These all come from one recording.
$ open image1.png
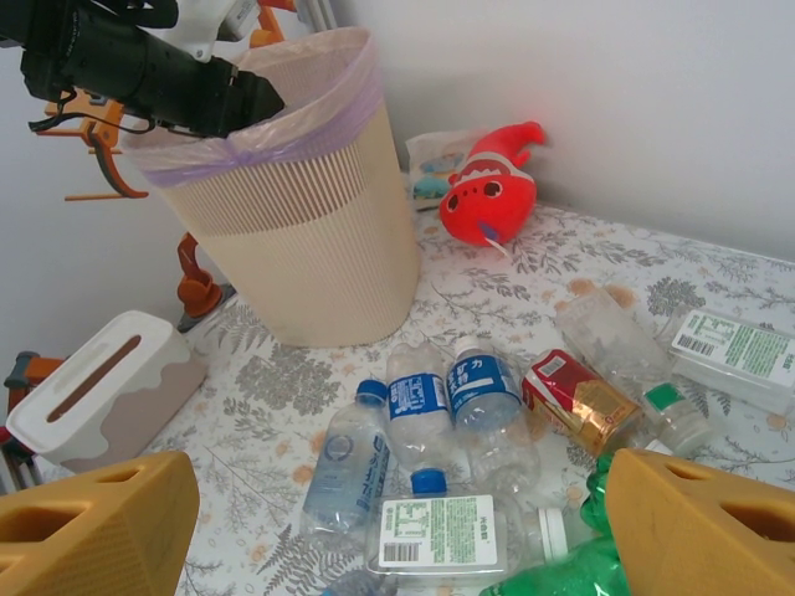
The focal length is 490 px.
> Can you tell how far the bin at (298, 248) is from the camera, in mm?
The depth of the bin at (298, 248) is 473 mm.
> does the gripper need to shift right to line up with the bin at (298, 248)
no
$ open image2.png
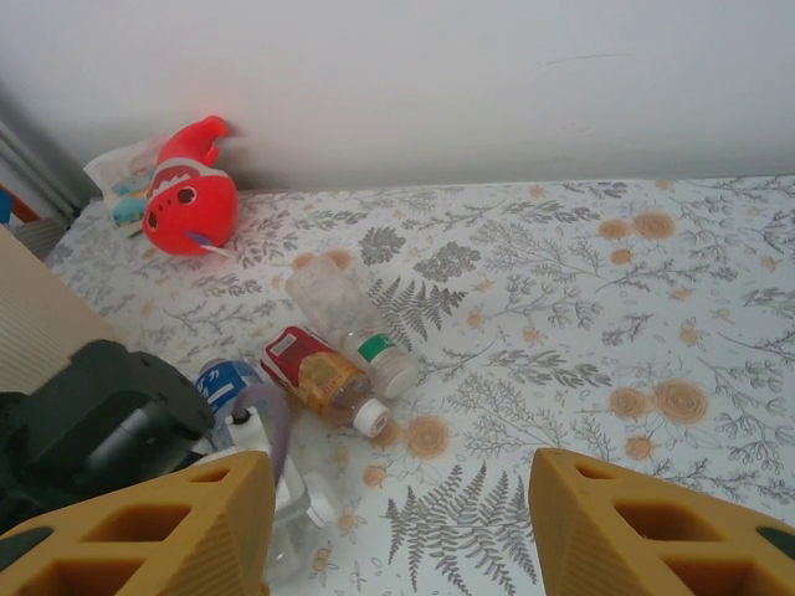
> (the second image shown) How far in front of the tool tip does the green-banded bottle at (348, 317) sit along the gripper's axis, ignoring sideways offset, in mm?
Looking down the gripper's axis, the fingertips are behind the green-banded bottle at (348, 317) by 353 mm.
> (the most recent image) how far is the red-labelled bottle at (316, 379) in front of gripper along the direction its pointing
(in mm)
The red-labelled bottle at (316, 379) lies ahead of the gripper tips, along the gripper axis, by 288 mm.
